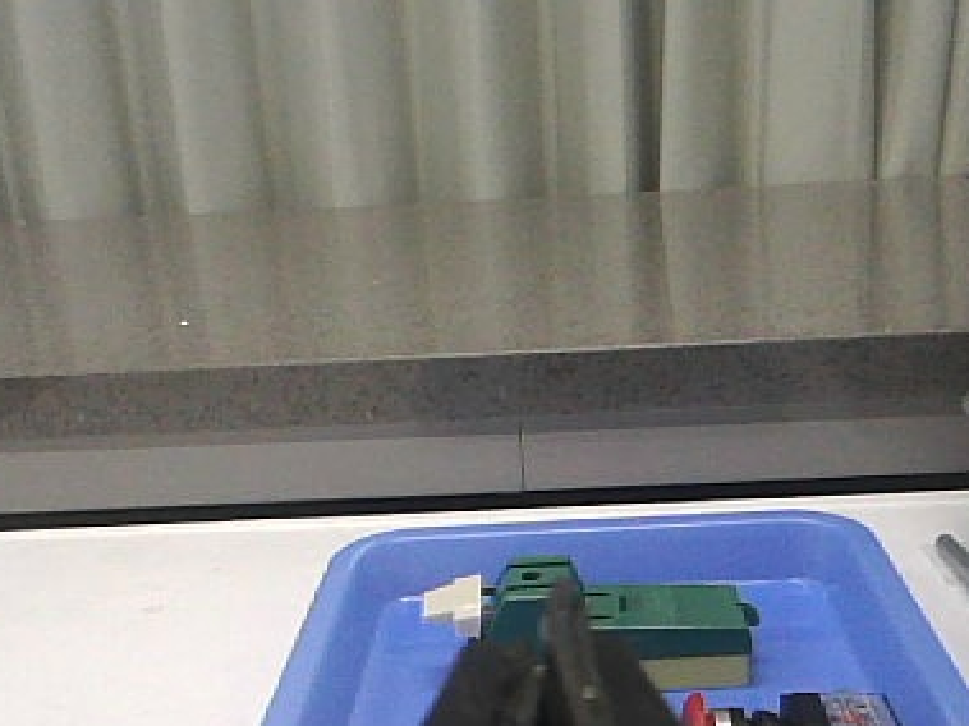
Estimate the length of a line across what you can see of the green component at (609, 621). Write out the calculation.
True size ≈ 10.8 cm
Opposite edges: (492, 602), (750, 644)
Size in pixels = sqrt((750 - 492)^2 + (644 - 602)^2) = 261 px
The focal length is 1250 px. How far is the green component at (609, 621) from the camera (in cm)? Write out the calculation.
Depth = focal length * true size / size in pixels = 1250 * 10.8 / 261 = 51.7 cm
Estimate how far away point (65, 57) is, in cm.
123.6
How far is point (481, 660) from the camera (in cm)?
11.2
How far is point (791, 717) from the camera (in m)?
0.450
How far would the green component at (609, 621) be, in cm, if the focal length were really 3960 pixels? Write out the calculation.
Depth = focal length * true size / size in pixels = 3960 * 10.8 / 261 = 163.9 cm
